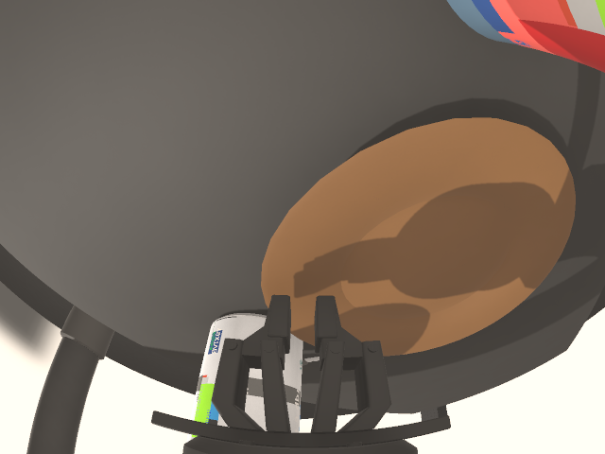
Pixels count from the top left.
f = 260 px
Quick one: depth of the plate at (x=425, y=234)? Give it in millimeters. 113
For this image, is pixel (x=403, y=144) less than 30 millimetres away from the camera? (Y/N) N.
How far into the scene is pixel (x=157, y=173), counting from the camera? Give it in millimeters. 100
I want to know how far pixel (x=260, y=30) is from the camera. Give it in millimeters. 64
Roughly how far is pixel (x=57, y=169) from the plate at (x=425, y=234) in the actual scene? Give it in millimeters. 200
